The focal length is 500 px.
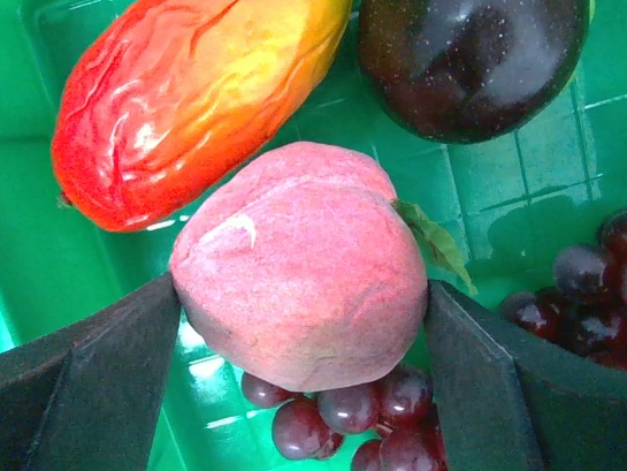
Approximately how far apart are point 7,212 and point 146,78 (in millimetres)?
55

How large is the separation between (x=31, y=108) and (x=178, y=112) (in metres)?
0.064

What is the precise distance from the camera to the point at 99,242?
0.182m

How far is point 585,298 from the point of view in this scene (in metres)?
0.160

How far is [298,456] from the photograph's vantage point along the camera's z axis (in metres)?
0.171

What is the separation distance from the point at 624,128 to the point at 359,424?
0.479 ft

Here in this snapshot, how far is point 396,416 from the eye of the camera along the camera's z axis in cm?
16.7

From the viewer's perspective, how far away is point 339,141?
0.183m

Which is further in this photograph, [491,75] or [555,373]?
[491,75]

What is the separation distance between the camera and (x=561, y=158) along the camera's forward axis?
0.186 metres

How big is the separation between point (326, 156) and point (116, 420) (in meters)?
0.081

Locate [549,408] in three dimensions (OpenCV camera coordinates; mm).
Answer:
(29, 21, 61)

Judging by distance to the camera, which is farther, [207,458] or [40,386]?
[207,458]

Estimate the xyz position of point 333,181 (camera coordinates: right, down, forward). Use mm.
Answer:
(5, -14, 131)

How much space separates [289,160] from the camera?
13.4cm

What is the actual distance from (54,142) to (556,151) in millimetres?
171

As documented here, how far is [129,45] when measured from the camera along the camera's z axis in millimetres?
132

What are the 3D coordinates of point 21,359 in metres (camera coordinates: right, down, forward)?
(-0.050, 0.021, 0.087)

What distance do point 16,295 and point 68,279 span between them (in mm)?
24

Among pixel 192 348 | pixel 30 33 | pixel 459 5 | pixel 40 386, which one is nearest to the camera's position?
pixel 40 386

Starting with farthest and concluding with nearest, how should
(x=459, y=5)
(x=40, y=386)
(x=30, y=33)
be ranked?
(x=30, y=33), (x=459, y=5), (x=40, y=386)

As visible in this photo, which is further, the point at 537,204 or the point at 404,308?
the point at 537,204

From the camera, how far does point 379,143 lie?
183 millimetres
